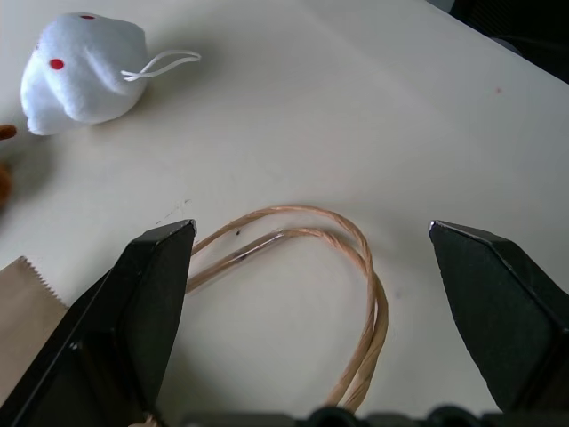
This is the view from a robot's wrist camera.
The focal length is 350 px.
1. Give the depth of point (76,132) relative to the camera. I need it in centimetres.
~24.5 cm.
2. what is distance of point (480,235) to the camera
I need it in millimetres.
~85 mm.
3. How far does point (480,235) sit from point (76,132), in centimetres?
~25.8 cm.
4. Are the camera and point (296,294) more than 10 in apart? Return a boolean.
False
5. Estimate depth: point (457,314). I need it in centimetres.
~8.9 cm.
